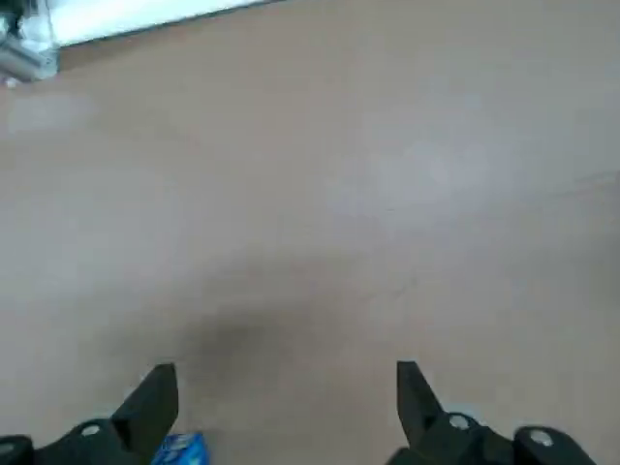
In the real scene, the spot at pixel (318,303) and the spot at pixel (530,39) are separated by 44.3 cm, point to point.
In the real scene, the spot at pixel (370,70) and the spot at pixel (441,287) are separated by 30.4 cm, point to point.
In the real scene, the spot at pixel (41,421) and the spot at pixel (139,174) are separated by 38.8 cm, point to point.
The range from the camera to the spot at pixel (139,174) is 52.1 cm.
